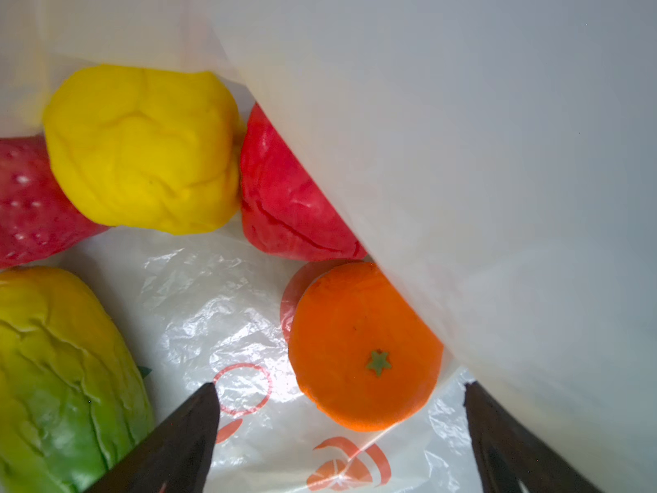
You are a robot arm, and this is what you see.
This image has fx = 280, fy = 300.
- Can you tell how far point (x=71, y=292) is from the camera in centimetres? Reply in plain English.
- That's 13.4cm.
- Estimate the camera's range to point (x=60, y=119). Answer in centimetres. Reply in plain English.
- It's roughly 9.3cm from the lens.
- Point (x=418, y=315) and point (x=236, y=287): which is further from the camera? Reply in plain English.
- That would be point (x=236, y=287).
